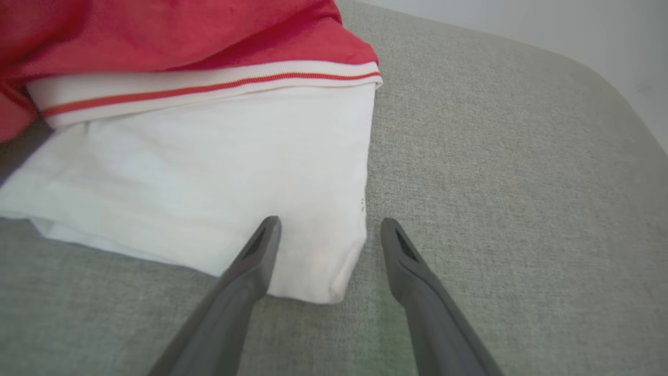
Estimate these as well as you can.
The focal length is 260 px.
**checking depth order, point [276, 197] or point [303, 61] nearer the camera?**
Point [276, 197].

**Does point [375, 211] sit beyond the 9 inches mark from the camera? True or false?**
False.

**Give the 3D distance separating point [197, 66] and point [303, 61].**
Roughly 2.1 inches.

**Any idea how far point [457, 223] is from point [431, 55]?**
Roughly 5.4 inches.

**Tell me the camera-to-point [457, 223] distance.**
Roughly 4.8 inches.

